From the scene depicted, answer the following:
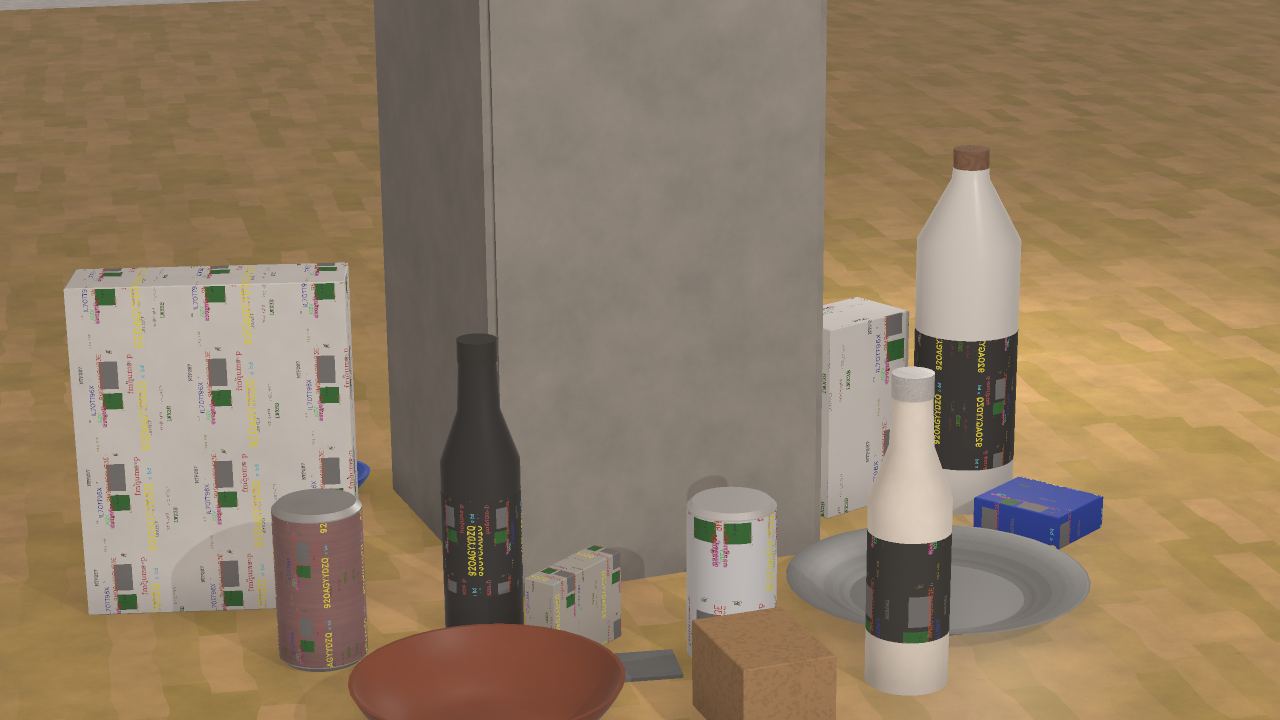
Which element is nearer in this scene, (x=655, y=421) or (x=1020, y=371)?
(x=655, y=421)

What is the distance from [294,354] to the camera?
1.843m

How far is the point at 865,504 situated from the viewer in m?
2.112

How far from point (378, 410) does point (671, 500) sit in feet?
1.747

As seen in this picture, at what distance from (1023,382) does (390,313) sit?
705 millimetres

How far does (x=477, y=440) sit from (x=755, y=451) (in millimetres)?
276

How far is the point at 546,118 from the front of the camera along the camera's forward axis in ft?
5.978

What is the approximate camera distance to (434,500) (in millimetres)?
2046

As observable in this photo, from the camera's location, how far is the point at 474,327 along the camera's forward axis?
1.884 metres

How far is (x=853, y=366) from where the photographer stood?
2065 millimetres

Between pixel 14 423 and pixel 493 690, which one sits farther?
pixel 14 423

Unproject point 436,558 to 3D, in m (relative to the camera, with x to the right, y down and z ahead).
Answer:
(-0.167, 0.163, 2.002)

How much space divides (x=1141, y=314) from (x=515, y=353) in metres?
1.073

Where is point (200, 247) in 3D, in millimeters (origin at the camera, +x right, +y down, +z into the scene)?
(-552, -141, 3056)

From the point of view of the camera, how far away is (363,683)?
5.500ft

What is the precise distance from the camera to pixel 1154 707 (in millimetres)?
1709

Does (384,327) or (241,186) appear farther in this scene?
(241,186)
